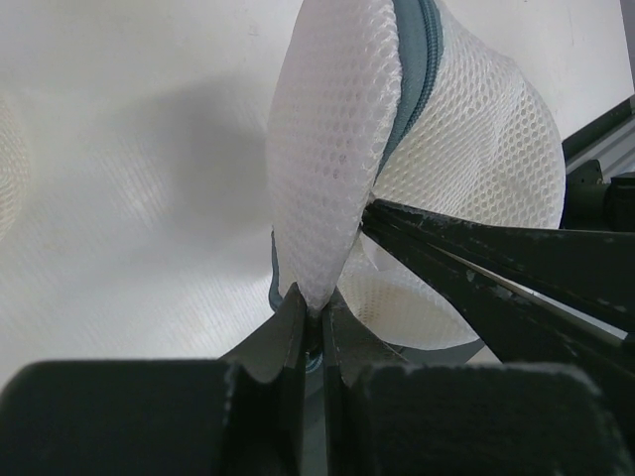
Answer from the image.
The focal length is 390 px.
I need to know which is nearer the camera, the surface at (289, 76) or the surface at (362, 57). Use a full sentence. In the depth comparison of the surface at (289, 76) and the surface at (362, 57), the closer one is the surface at (362, 57).
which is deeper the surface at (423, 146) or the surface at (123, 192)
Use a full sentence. Comparing the surface at (423, 146) with the surface at (123, 192), the object at greater depth is the surface at (123, 192).
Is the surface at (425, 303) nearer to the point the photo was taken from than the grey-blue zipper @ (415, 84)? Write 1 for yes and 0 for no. 0
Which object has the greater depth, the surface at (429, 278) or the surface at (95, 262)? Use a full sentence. From the camera's viewpoint, the farther of the surface at (429, 278) and the surface at (95, 262) is the surface at (95, 262).
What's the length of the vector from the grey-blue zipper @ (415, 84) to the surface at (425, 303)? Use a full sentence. The grey-blue zipper @ (415, 84) and the surface at (425, 303) are 9.7 centimetres apart.
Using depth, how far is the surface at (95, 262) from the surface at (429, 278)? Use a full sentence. The surface at (95, 262) and the surface at (429, 278) sit about 25.1 centimetres from each other.
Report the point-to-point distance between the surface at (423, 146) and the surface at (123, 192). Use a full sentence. In the real scene, the surface at (423, 146) and the surface at (123, 192) are separated by 22.7 centimetres, point to point.
